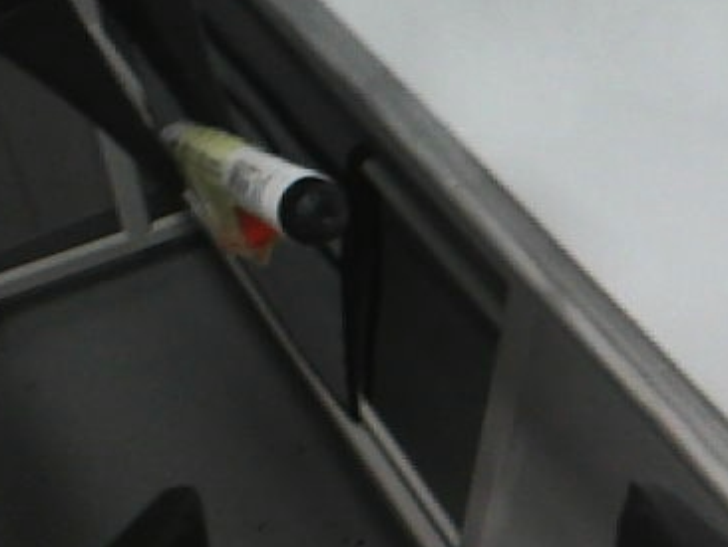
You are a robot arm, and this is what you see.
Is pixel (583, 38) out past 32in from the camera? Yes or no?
no
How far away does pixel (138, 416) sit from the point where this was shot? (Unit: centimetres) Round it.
around 128cm
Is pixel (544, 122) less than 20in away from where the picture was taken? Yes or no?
yes
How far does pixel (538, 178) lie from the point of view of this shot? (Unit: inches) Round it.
around 14in
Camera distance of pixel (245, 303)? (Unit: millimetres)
around 1397mm
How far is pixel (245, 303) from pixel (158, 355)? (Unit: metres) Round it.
around 0.14m
